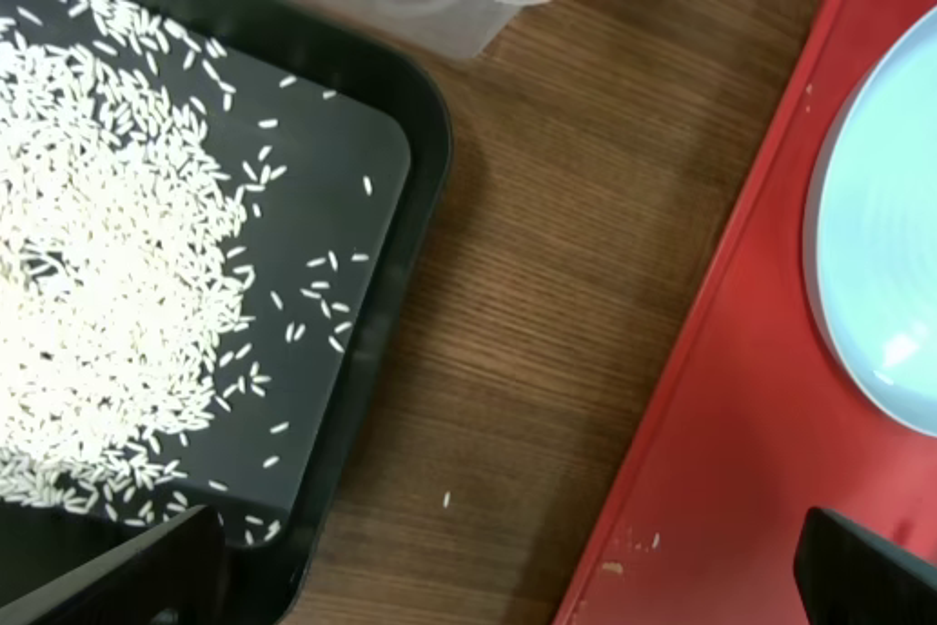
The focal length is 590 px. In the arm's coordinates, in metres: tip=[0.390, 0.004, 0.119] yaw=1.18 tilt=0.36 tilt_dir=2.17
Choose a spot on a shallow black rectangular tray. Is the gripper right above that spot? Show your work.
Shallow black rectangular tray: pixel (9, 547)
Where the gripper would land: (446, 367)
Error right in the image ~ -0.141 m
Error up in the image ~ -0.051 m
Image right, in the arm's axes = (cos(yaw), sin(yaw)) = (cos(1.18), sin(1.18)) = (0.381, 0.925)
Image up, in the arm's axes = (-sin(yaw), cos(yaw)) = (-0.925, 0.381)
Move = error right * image right + error up * image up = -0.141 * (0.381, 0.925) + (-0.051) * (-0.925, 0.381) = (-0.007, -0.150) m
New position = tip + move = (0.390, 0.004) + (-0.007, -0.150) = (0.383, -0.146) m
Length of the move = sqrt((-0.007)**2 + (-0.150)**2) = 0.150 m
Lined up (within 0.02 m)? 0.150 >= 0.02, so no
